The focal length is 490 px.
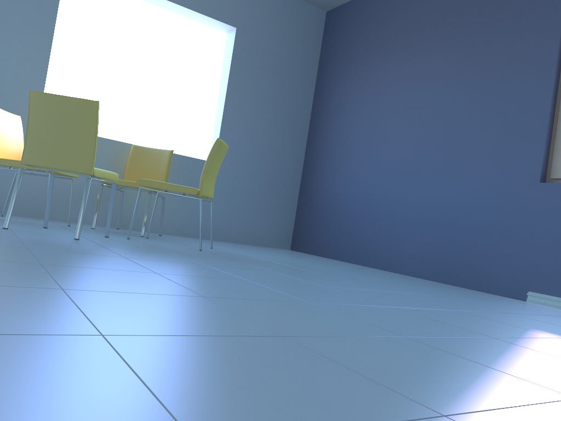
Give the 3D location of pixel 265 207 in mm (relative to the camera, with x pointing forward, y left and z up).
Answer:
(4779, 143, 30)

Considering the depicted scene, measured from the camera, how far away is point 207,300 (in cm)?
125

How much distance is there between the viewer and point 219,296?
1335 millimetres

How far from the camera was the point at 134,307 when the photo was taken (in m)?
1.03

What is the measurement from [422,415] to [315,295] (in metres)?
1.06

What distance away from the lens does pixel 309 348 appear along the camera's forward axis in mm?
899

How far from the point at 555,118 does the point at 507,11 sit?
85cm

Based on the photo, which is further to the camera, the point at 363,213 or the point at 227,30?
the point at 227,30

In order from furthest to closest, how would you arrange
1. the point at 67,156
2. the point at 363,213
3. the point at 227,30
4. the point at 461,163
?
1. the point at 227,30
2. the point at 363,213
3. the point at 461,163
4. the point at 67,156

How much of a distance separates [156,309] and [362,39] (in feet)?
13.2

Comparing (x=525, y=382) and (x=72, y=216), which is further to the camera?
(x=72, y=216)

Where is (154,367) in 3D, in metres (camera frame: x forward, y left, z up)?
(0.66, 0.17, -0.21)

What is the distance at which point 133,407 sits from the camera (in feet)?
1.70

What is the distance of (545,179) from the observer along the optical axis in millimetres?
2940

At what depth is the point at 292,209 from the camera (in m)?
4.96

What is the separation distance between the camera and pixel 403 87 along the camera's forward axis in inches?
156

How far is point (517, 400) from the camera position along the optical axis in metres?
0.77

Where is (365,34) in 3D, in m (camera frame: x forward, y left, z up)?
(4.48, -0.78, 1.62)

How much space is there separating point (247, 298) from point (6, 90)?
3081mm

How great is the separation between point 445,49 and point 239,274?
2.65 m

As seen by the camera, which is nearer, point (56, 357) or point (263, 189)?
point (56, 357)

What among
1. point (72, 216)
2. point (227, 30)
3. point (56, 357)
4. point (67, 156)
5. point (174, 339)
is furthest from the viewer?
point (227, 30)

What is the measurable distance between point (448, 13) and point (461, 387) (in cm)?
353
